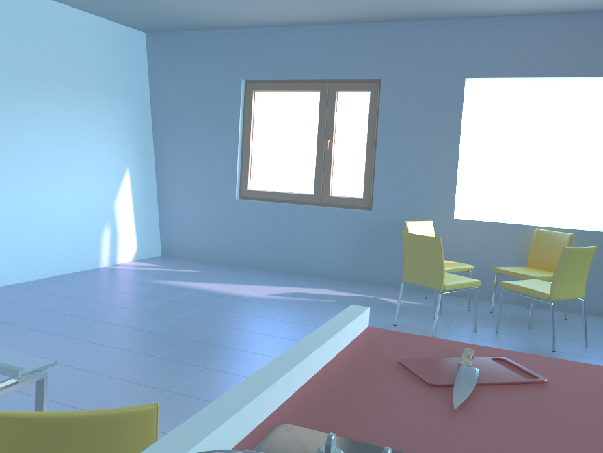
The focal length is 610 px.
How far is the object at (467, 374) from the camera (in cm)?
121.7
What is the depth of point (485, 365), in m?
1.266
